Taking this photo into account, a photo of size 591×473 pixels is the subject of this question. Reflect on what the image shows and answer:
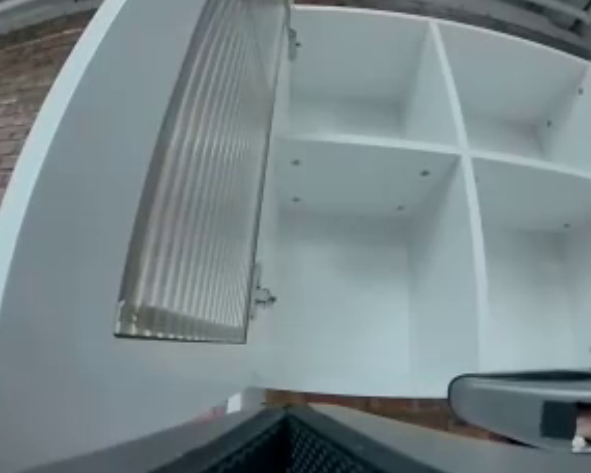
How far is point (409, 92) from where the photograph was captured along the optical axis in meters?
0.634

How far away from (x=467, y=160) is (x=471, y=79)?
0.353 m

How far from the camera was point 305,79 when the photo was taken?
66.3cm

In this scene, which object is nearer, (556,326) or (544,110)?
(556,326)

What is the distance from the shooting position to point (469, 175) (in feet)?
1.285

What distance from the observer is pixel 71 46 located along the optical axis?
3.002 ft

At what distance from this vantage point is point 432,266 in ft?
1.575

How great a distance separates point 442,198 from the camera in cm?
46.0

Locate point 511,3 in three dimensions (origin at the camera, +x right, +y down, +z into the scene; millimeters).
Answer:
(903, -962, 987)

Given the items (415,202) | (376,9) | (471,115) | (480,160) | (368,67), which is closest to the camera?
(480,160)

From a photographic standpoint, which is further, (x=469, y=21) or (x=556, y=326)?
(x=469, y=21)

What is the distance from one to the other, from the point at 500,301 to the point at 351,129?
483 mm

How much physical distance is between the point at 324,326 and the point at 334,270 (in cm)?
10.7

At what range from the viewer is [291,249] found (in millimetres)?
597

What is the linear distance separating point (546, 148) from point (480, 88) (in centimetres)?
24.3

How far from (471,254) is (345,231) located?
0.279 m

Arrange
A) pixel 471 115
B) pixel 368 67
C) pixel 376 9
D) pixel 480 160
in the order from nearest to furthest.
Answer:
pixel 480 160 < pixel 368 67 < pixel 471 115 < pixel 376 9

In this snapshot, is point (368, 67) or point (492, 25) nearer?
point (368, 67)

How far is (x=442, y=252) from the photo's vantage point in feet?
1.474

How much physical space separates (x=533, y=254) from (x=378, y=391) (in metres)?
0.533

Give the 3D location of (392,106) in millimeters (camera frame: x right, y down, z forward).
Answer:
(234, -308, 704)

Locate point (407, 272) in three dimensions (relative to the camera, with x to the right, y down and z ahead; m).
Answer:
(0.215, 0.069, 0.583)

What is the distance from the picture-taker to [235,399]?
0.302m
